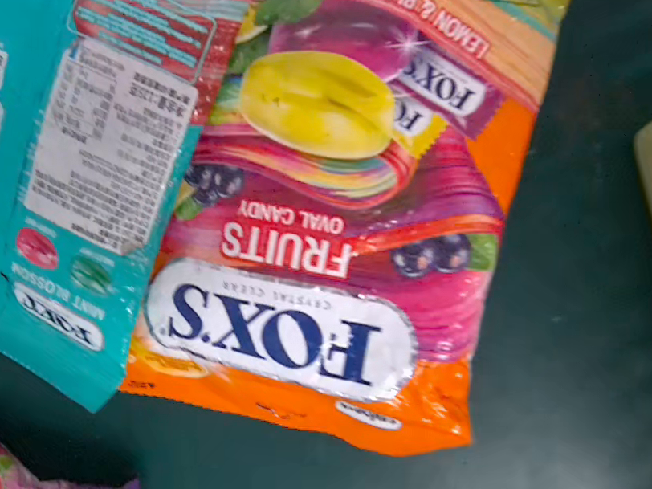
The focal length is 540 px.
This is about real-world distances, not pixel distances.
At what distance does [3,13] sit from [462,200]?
0.549 ft

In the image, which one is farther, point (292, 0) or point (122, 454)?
point (122, 454)

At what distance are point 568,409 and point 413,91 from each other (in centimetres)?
11.7

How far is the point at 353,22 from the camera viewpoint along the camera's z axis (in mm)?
184

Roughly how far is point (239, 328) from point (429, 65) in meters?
0.100

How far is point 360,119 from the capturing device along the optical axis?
18.5cm

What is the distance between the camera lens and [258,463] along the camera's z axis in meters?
0.208

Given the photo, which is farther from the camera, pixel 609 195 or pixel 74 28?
pixel 609 195

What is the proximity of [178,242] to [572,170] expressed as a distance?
0.137 m

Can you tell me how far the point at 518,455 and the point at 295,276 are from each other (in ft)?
0.338

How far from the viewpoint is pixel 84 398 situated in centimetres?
19.2

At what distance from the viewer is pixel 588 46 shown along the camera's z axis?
0.202 m

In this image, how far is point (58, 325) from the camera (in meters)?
0.194

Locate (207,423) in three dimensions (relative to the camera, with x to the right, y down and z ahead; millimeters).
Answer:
(-49, 68, 209)

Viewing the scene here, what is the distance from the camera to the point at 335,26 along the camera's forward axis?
18.4cm

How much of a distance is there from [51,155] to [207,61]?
6.2cm

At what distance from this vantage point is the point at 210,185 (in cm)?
18.8

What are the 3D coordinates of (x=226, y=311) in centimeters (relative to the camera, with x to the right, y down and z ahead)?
(-3.5, 2.2, 18.5)

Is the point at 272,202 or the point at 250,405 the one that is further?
the point at 250,405

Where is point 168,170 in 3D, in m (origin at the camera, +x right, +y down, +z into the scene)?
(-0.054, -0.023, 0.178)

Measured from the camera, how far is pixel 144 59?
0.578ft
